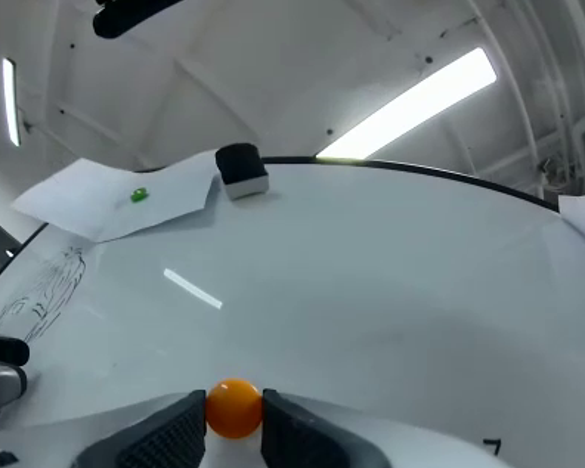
Between the small round orange magnet @ (x=237, y=405) and the surface at (x=98, y=158), the greater distance from the camera belongs to the surface at (x=98, y=158).
Between the surface at (x=133, y=140) and the surface at (x=336, y=151), the greater distance from the camera belongs to the surface at (x=133, y=140).
Between the surface at (x=427, y=138) and the surface at (x=234, y=391), the greater distance from the camera belongs to the surface at (x=427, y=138).
Between the surface at (x=80, y=291) and the surface at (x=115, y=108), the greater distance from the camera belongs to the surface at (x=115, y=108).
